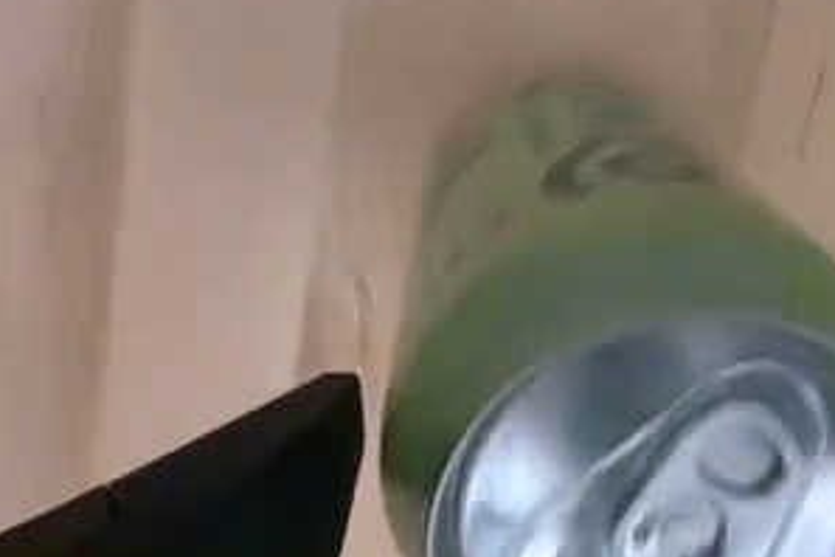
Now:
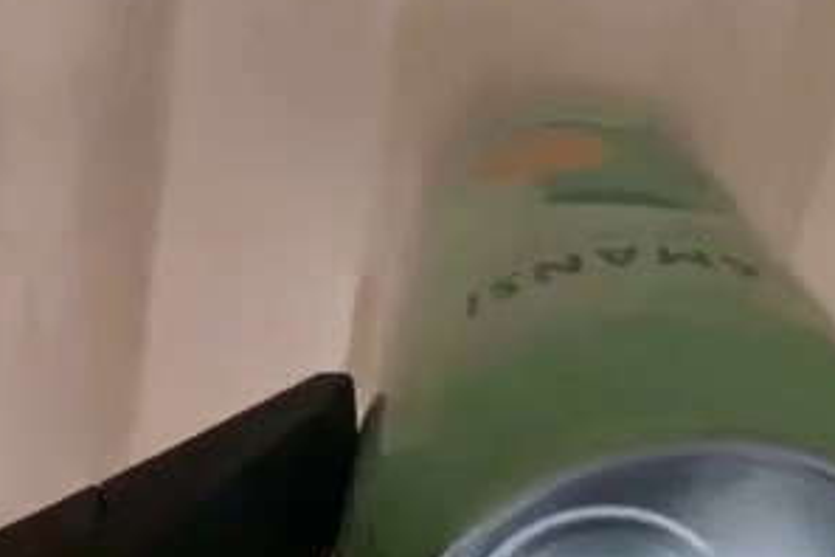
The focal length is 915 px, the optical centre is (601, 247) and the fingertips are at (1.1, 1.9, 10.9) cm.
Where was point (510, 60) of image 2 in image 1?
[453, 56]
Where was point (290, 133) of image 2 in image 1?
[244, 137]
